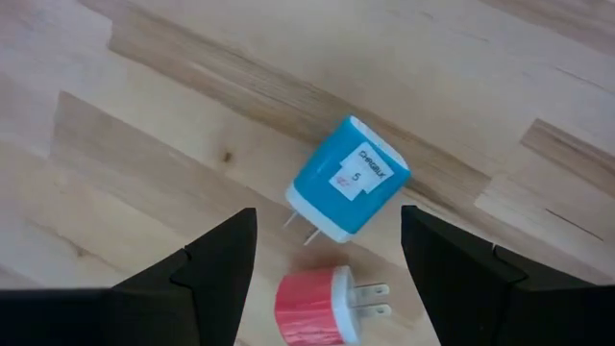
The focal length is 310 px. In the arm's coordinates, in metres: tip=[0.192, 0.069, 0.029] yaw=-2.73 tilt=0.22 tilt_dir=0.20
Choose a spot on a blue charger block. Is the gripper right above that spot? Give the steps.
Blue charger block: at (356, 172)
Going straight down, the gripper lands at: (340, 210)
Gap right in the image ~ 0.005 m
Gap up in the image ~ 0.015 m
Image right, in the arm's axes = (cos(yaw), sin(yaw)) = (cos(-2.73), sin(-2.73)) = (-0.916, -0.400)
Image up, in the arm's axes = (-sin(yaw), cos(yaw)) = (0.400, -0.916)
Move = gap right * image right + gap up * image up = 0.005 * (-0.916, -0.400) + 0.015 * (0.400, -0.916) = (0.001, -0.016) m
Goal = tip + move = (0.192, 0.069) + (0.001, -0.016) = (0.193, 0.053) m
Distance to move = sqrt(0.001**2 + (-0.016)**2) = 0.016 m
Lined up (within 0.02 m)? 0.016 < 0.02, so yes
